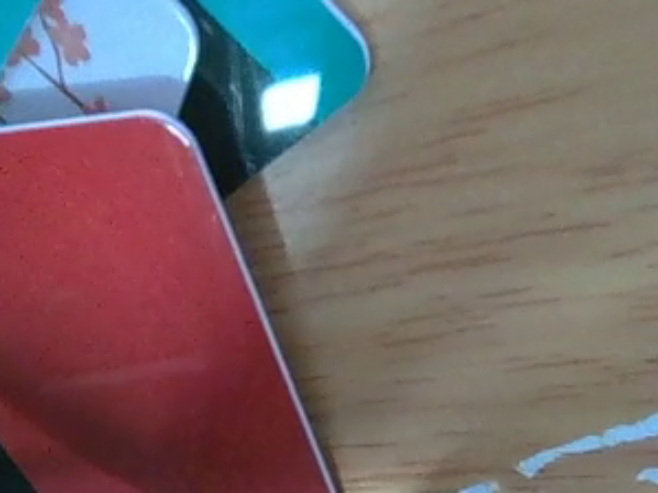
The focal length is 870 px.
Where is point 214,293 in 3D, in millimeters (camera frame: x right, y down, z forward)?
(-9, 4, 66)

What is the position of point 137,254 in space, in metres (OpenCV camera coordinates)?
(-0.015, 0.001, 0.065)

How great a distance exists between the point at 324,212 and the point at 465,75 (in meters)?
0.015

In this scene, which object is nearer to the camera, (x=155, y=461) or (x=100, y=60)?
(x=100, y=60)

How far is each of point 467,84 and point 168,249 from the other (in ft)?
0.083

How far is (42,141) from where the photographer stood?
0.060m

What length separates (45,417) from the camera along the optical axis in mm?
83

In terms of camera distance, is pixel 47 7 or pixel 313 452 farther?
pixel 313 452

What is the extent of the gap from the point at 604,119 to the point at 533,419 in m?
0.027

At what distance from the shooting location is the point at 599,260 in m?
0.058

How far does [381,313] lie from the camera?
0.219 ft

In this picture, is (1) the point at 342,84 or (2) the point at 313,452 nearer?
(1) the point at 342,84

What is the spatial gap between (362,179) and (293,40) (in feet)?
0.035

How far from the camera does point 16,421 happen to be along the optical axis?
0.280 ft

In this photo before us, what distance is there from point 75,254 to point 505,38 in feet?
0.118

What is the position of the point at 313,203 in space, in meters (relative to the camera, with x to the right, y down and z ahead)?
(-0.001, -0.003, 0.062)

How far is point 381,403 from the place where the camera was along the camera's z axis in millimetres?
73

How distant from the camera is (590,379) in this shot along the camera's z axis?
64 mm

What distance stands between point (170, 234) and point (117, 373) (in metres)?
0.018

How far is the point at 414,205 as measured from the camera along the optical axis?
0.060 metres

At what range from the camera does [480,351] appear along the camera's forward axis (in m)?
0.066
